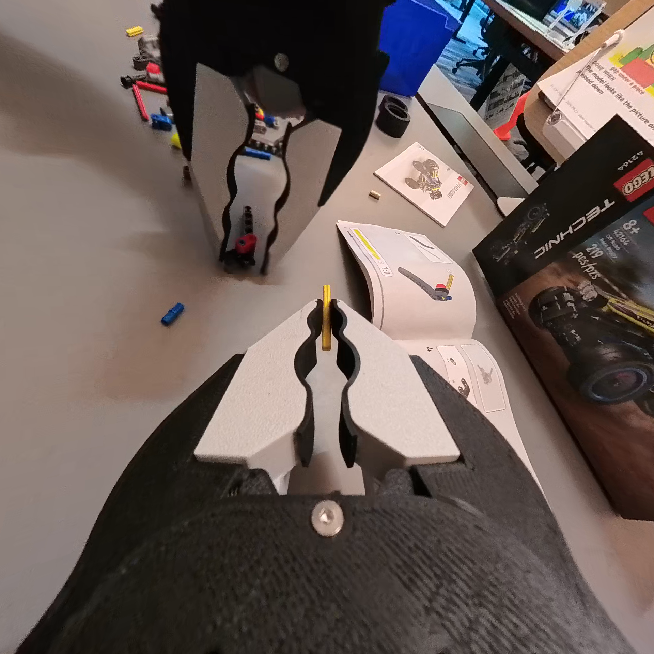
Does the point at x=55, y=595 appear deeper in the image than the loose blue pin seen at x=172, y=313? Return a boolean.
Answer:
false
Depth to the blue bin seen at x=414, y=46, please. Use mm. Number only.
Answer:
410
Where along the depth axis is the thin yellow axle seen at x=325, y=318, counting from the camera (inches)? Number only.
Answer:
5.3
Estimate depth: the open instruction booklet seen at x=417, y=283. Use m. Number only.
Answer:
0.218
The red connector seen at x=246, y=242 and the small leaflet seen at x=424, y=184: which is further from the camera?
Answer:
small leaflet
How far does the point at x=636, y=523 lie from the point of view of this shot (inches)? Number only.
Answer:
8.2
